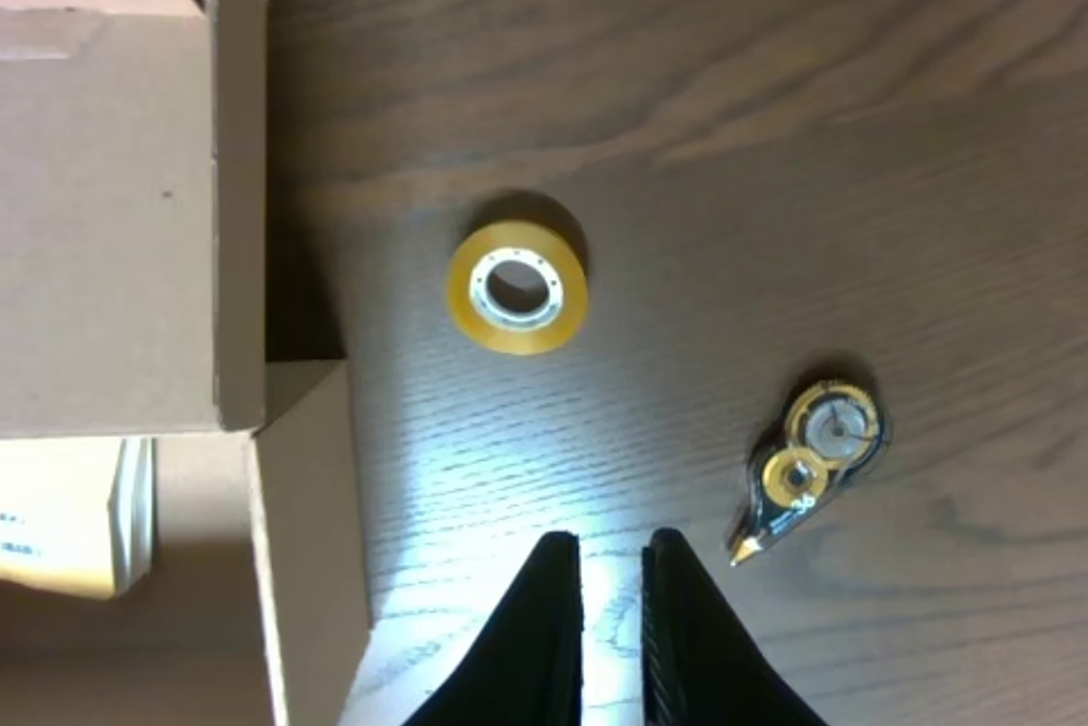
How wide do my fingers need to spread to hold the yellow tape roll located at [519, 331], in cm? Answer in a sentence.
The estimated width of the yellow tape roll located at [519, 331] is 5.4 centimeters.
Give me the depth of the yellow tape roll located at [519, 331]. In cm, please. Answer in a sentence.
The estimated depth of the yellow tape roll located at [519, 331] from the camera is 29.9 centimeters.
